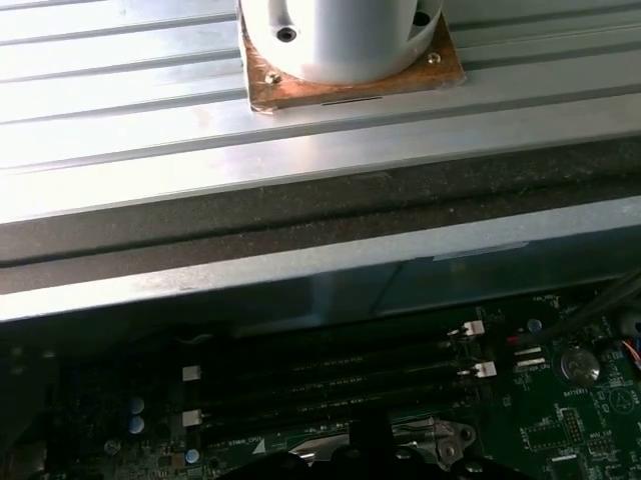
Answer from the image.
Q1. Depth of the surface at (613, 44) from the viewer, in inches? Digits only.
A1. 11.9

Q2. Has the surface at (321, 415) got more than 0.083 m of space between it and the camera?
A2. Yes.

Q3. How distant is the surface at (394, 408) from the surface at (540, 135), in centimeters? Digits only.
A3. 21.4

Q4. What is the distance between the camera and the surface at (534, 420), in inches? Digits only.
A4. 7.9

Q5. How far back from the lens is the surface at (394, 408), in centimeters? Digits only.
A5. 20.0

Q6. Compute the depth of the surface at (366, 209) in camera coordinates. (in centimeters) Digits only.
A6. 7.5

